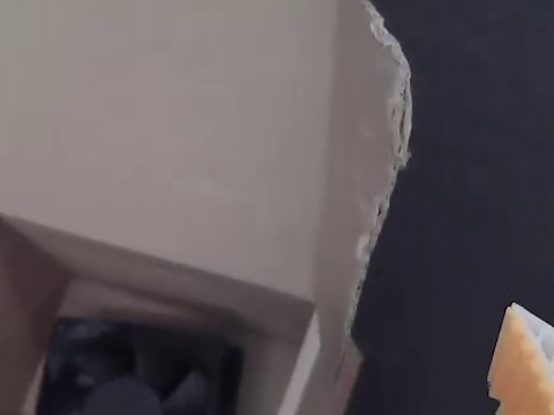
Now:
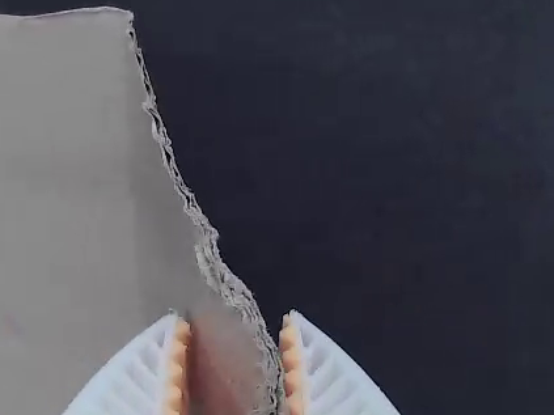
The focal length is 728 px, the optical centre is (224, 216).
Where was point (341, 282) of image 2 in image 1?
[426, 202]
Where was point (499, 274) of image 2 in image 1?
[548, 203]
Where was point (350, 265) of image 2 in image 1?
[433, 190]
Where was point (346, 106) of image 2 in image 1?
[430, 74]
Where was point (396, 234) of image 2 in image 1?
[469, 169]
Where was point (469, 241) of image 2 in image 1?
[525, 177]
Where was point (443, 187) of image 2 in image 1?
[505, 137]
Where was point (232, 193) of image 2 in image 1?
hidden
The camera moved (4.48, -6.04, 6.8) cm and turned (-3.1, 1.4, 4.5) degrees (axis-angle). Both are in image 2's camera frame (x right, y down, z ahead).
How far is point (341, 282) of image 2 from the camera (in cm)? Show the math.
In image 1: (426, 202)
Lens distortion: too large to triangulate
Depth by eye ≈ 29.0 cm
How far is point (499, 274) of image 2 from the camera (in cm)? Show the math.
In image 1: (548, 203)
Lens distortion: too large to triangulate
Depth by eye ≈ 26.9 cm
